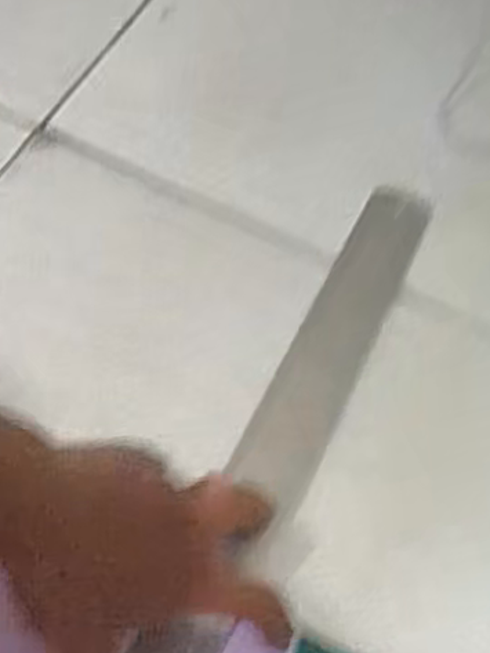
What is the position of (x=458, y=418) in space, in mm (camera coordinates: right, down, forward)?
(116, 52, 525)

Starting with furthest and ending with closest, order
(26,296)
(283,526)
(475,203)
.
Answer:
(475,203) > (26,296) > (283,526)

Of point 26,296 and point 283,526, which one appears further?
point 26,296

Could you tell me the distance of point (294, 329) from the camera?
0.538 meters

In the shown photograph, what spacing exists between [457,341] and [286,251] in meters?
0.111

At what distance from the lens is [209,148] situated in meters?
0.622

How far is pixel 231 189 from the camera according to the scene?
0.604 metres

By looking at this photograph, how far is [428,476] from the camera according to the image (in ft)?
1.655

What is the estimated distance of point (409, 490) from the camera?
49.7 cm

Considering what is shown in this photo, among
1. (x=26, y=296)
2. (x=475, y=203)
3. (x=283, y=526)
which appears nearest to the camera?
(x=283, y=526)

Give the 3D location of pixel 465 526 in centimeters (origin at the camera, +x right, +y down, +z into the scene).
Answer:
(11.4, 10.5, 49.4)

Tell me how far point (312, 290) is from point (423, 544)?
6.25 inches

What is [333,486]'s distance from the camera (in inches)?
19.27

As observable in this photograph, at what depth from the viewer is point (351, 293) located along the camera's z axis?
0.557m

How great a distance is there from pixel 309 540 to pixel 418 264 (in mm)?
188

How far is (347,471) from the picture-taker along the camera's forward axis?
49.6 centimetres

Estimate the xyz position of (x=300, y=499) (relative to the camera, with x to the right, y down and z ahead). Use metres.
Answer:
(0.028, 0.089, 0.480)

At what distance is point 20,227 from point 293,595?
26.8cm

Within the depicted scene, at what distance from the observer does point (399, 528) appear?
0.487 meters

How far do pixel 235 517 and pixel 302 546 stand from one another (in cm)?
6.4

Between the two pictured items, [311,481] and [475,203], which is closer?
[311,481]
